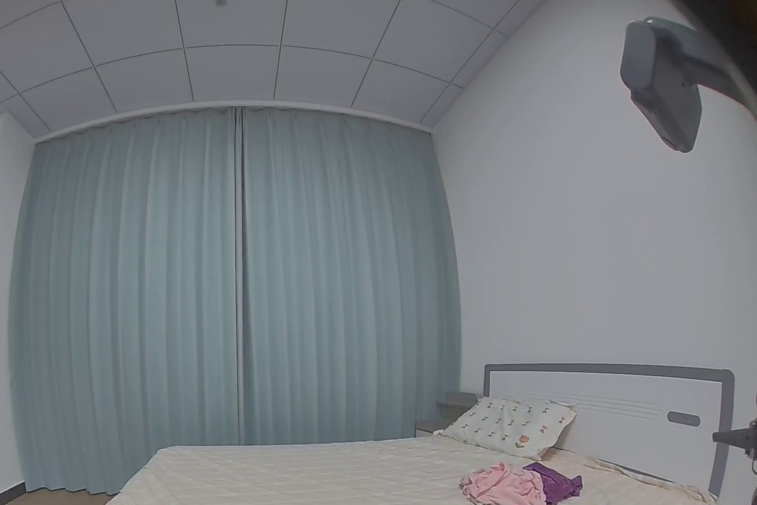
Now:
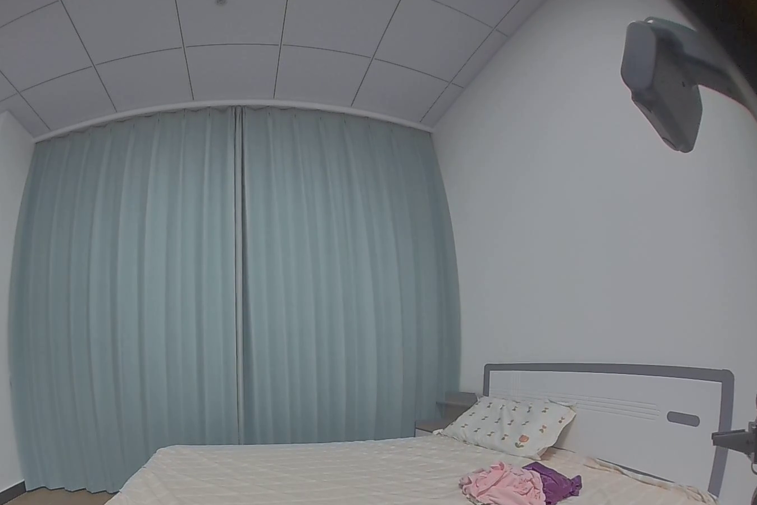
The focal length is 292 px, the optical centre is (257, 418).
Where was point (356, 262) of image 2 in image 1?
[356, 263]
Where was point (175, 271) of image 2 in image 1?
[175, 273]
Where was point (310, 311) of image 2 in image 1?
[310, 312]
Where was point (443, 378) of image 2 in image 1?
[443, 378]
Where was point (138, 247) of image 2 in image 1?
[138, 248]
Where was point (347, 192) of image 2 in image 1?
[347, 192]
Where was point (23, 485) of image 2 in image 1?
[23, 486]
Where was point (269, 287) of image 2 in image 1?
[269, 288]
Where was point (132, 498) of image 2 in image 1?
[133, 499]
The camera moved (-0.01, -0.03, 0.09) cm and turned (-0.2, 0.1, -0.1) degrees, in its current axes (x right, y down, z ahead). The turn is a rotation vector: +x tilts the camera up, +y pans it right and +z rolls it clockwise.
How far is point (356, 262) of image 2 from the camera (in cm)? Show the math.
Same point in image 1: (356, 263)
Lens distortion: too large to triangulate
Depth by eye ≈ 176.4 cm
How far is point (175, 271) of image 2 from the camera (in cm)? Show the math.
Same point in image 1: (175, 273)
Lens distortion: too large to triangulate
Depth by eye ≈ 172.6 cm
